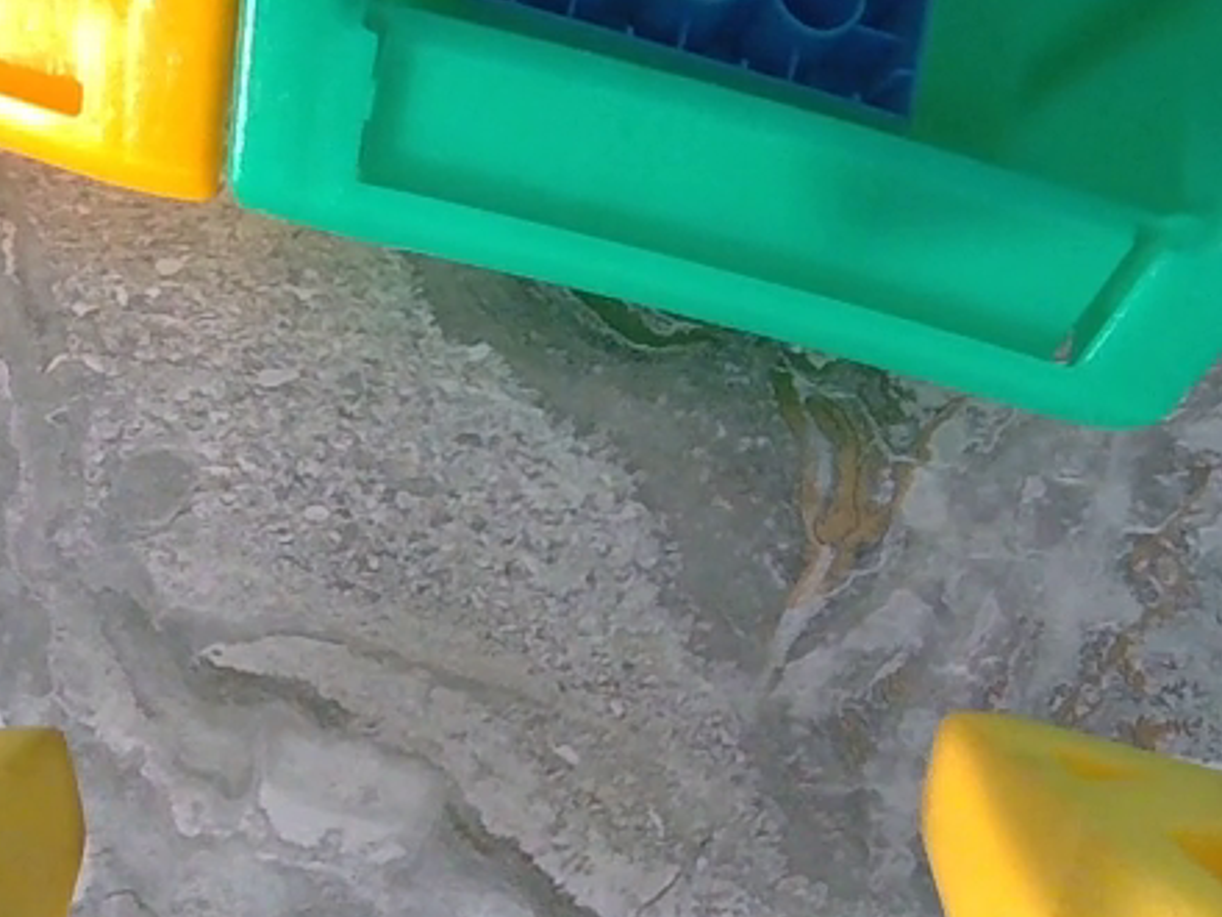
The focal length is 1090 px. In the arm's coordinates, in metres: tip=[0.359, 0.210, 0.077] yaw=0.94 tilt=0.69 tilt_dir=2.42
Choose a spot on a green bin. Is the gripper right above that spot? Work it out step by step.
Green bin: pixel (712, 226)
Where the gripper would land: (470, 724)
Error right in the image ≈ 0.027 m
Error up in the image ≈ 0.057 m
Image right, in the arm's axes = (cos(yaw), sin(yaw)) = (cos(0.94), sin(0.94)) = (0.590, 0.808)
Image up, in the arm's axes = (-sin(yaw), cos(yaw)) = (-0.808, 0.590)
Move = error right × image right + error up × image up = 0.027 × (0.590, 0.808) + 0.057 × (-0.808, 0.590) = (-0.030, 0.055) m
New position = tip + move = (0.359, 0.210) + (-0.030, 0.055) = (0.329, 0.265) m
Distance to move = √((-0.030)² + 0.055²) = 0.063 m
Lined up (within 0.02 m)? 0.063 ≥ 0.02, so no
